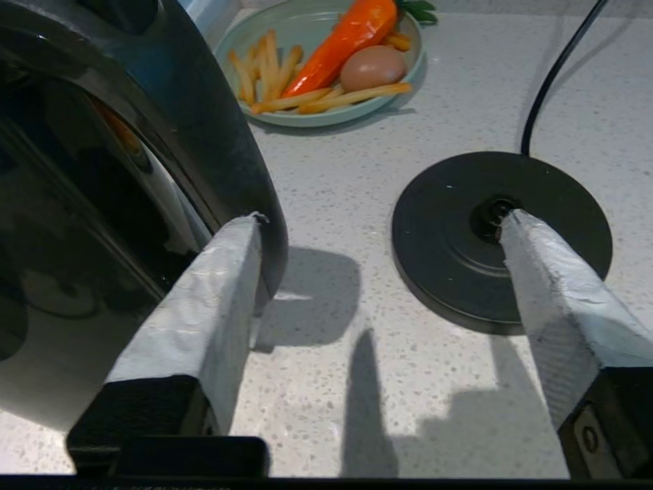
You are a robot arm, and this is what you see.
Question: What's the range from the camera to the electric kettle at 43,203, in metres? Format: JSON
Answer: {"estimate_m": 0.138}

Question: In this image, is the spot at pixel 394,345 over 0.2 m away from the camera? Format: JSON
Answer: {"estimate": true}

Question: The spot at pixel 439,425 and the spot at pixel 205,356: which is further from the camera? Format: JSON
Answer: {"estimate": "spot at pixel 439,425"}

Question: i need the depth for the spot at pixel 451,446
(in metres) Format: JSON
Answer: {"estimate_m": 0.228}

